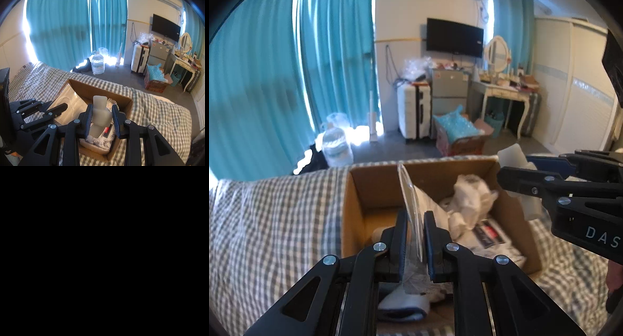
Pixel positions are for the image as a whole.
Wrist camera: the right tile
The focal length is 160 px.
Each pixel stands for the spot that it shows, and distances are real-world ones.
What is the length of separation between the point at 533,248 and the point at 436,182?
168mm

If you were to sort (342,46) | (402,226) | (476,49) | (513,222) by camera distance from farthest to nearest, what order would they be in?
(476,49) > (342,46) > (513,222) > (402,226)

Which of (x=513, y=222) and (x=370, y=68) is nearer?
(x=513, y=222)

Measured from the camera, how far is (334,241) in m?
0.220

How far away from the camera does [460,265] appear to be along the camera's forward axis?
5.9cm

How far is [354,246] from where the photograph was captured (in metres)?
0.163

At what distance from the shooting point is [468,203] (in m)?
0.192

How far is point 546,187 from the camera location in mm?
69

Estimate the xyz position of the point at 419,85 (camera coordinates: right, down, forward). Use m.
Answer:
(0.036, -0.768, 1.387)

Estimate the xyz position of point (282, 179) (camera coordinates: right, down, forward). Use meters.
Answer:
(-0.353, 0.026, 0.323)

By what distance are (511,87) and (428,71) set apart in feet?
3.382

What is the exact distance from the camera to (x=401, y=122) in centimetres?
174.8

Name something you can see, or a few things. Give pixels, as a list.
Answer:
- open cardboard box (356, 209)

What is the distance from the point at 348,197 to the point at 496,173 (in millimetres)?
210

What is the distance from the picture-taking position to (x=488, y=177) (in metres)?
0.246

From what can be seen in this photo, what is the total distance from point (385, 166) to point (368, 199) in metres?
0.075

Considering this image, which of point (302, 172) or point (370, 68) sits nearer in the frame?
point (302, 172)

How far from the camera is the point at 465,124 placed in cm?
130.8
